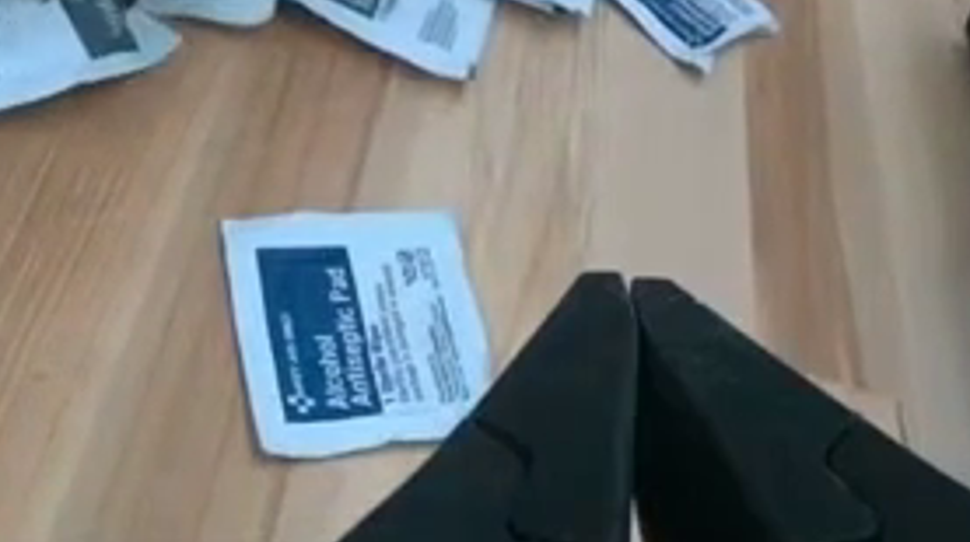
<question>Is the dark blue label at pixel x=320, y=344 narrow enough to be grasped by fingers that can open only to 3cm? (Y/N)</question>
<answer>Y.</answer>
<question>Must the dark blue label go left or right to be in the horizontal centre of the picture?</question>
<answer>Right.</answer>
